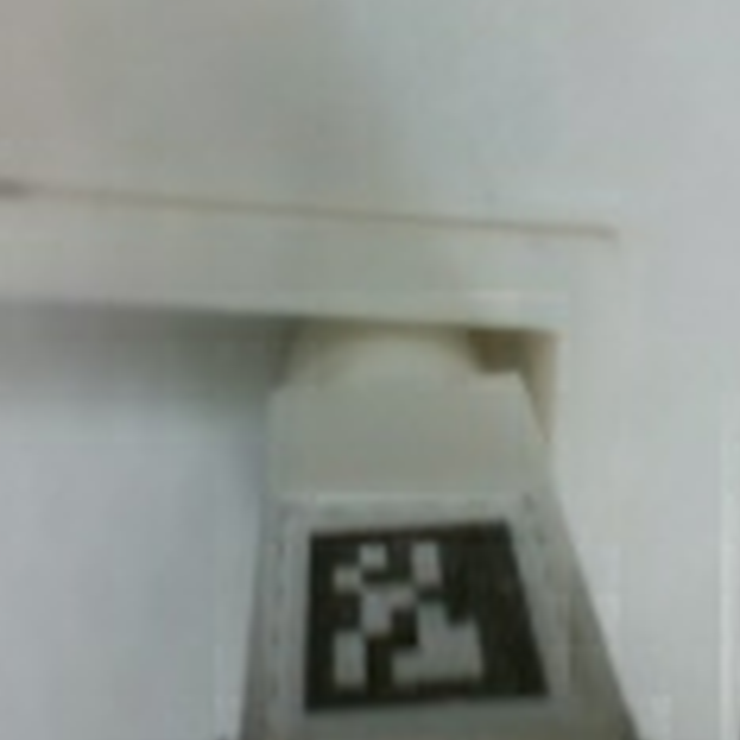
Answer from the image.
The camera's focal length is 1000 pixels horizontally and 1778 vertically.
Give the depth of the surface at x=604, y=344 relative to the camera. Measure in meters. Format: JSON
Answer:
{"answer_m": 0.122}
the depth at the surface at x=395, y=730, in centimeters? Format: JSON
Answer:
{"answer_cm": 7.6}
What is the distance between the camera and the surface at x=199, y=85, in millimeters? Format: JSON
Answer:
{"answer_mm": 116}
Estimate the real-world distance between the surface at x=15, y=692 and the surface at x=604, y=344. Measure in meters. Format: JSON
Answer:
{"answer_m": 0.095}
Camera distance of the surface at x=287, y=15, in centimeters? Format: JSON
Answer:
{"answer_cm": 11.4}
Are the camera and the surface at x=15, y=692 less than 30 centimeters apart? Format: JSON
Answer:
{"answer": true}
